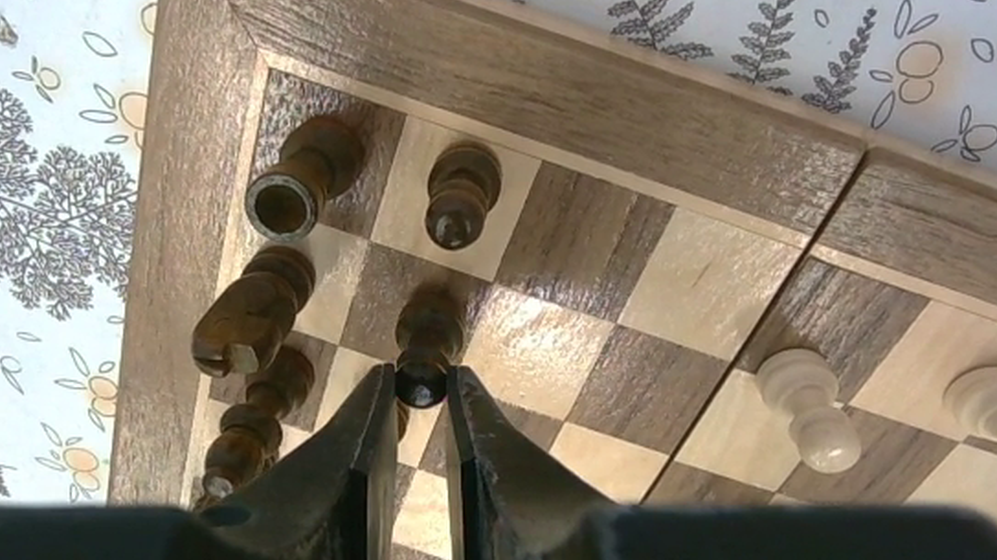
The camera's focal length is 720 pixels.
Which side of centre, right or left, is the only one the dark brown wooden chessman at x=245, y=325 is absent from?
Right
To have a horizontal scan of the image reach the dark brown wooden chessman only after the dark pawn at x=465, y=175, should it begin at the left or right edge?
Right
